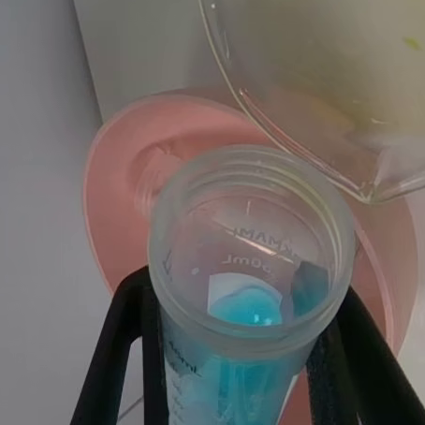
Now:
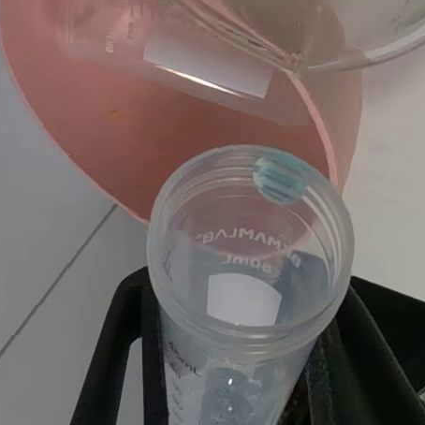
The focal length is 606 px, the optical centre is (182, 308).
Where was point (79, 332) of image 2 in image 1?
out of view
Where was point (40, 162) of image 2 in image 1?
[93, 329]
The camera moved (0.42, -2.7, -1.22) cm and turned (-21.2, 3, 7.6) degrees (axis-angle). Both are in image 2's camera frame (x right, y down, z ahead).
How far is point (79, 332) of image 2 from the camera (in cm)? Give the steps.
Same point in image 1: out of view, so can't triangulate
Depth ≈ 48.2 cm
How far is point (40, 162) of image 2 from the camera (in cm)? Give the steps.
Same point in image 1: (93, 329)
Lens distortion: small
Without the rotation = (93, 329) rotated by (21.2, -3, -7.6) degrees = (42, 112)
Shift in y = 112 − 162 = -50 px
Pixels from centre = 112 − 308 = -196 px
Depth = (focal length × move down − pixels from centre × move ahead) ÷ shift = (606 × (-2.7) − (-196) × (-1.22)) ÷ (-50) = (-1636.2 − 239.12) ÷ (-50) = -1875.32 ÷ (-50) = 37.5 cm
